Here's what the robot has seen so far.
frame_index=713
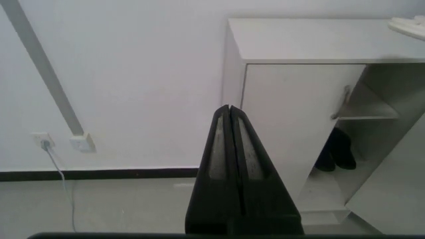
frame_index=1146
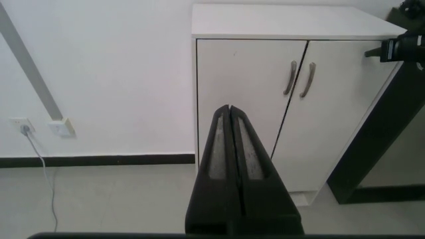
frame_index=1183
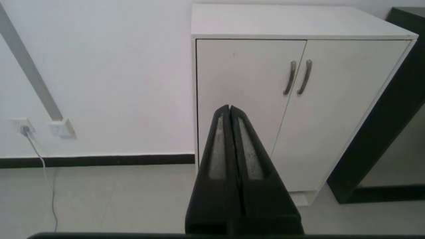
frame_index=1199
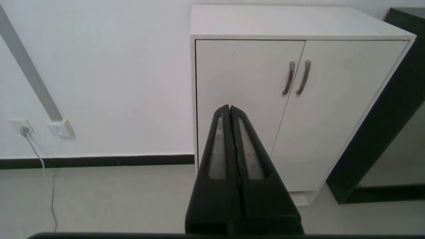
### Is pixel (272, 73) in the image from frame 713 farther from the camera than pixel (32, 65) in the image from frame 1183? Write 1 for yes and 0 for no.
0

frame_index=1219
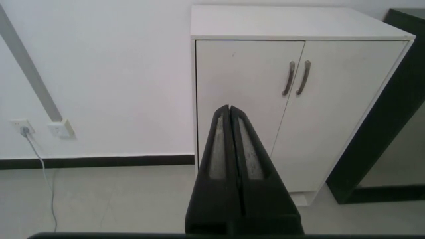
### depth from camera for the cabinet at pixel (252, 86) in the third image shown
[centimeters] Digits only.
50.2

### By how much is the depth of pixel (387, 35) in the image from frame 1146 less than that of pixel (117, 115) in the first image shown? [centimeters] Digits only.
31.7

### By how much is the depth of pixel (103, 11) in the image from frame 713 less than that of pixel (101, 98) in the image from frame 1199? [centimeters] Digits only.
23.9

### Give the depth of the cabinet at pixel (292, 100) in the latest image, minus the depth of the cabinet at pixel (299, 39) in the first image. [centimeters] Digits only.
8.5

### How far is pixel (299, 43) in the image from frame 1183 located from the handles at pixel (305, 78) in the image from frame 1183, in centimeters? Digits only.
8.4

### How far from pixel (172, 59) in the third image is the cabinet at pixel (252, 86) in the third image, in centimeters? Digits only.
33.3

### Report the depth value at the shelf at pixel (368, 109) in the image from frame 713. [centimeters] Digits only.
59.6

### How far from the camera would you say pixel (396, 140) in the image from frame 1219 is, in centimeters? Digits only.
66.3

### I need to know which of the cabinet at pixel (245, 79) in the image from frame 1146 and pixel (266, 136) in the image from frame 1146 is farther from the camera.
pixel (266, 136) in the image from frame 1146

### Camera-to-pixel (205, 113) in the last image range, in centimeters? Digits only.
53.7

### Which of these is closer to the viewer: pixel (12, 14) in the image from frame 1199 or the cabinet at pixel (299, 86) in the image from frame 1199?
cabinet at pixel (299, 86) in the image from frame 1199

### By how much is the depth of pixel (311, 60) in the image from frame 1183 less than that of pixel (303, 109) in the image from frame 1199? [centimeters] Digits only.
9.2

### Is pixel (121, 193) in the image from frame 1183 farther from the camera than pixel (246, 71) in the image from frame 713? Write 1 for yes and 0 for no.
1

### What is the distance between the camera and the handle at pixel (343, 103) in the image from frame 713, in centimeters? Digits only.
45.4

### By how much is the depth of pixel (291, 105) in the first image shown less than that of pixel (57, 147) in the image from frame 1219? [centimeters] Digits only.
48.9

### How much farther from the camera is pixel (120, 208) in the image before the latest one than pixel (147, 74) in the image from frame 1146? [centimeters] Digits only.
15.9

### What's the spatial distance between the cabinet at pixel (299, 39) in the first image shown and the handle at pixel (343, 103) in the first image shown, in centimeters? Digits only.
16.3

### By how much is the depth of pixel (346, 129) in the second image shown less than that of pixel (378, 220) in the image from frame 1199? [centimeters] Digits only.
28.3

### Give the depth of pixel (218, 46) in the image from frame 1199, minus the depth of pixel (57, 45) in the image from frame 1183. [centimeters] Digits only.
-23.1

